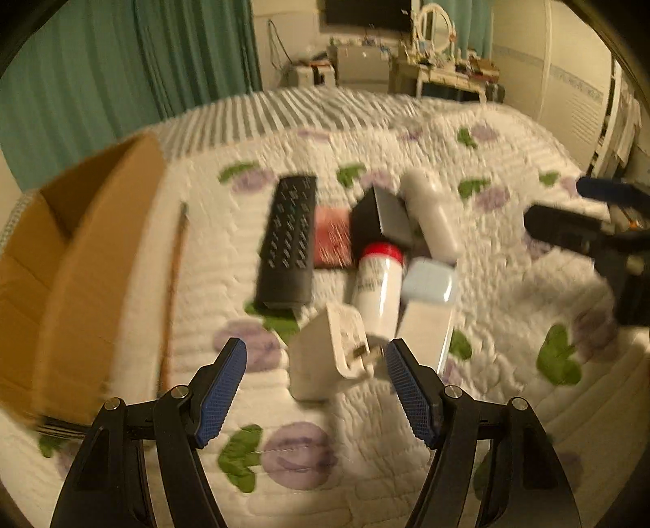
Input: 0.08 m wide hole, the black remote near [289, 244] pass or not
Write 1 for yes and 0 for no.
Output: 1
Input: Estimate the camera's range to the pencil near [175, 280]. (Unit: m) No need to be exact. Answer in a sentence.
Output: Measured from the camera, the pencil near [175, 280] is 0.19 m away.
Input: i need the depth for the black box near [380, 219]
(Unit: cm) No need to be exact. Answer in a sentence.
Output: In camera coordinates, the black box near [380, 219] has a depth of 20 cm.
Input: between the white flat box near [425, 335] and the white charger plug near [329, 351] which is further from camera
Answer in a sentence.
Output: Measured from the camera, the farther of the white flat box near [425, 335] and the white charger plug near [329, 351] is the white flat box.
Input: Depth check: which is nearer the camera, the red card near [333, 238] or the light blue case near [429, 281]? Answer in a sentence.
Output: From the camera's viewpoint, the closer of the red card near [333, 238] and the light blue case near [429, 281] is the light blue case.
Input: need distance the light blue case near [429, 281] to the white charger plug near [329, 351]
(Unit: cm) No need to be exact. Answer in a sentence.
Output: Taking depth into account, the light blue case near [429, 281] and the white charger plug near [329, 351] are 11 cm apart.
